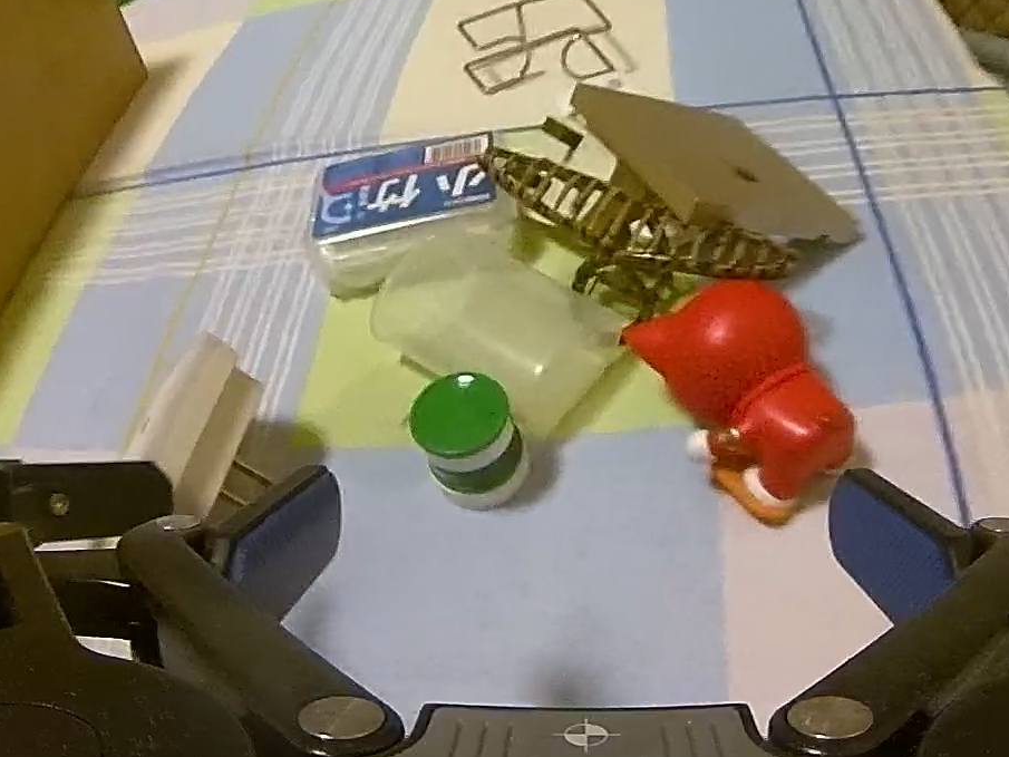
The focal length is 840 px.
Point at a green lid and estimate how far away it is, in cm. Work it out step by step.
Pixel: (459, 414)
Opposite edges: (409, 415), (510, 415)
Apparent size = 510 - 409 = 101 px
Actual size: about 3.1 cm
Distance = focal length * actual size / apparent size = 840 * 3.1 / 101 = 25.8 cm
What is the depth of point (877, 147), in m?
0.350
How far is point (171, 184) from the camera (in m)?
0.413
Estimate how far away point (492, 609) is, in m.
0.233
